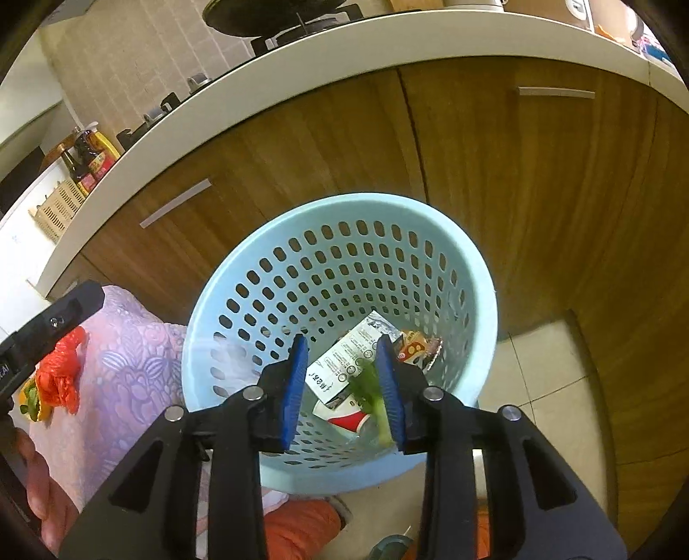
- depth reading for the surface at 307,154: 258 mm
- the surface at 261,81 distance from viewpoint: 178 mm
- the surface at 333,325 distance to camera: 402 mm
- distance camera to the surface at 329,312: 386 mm
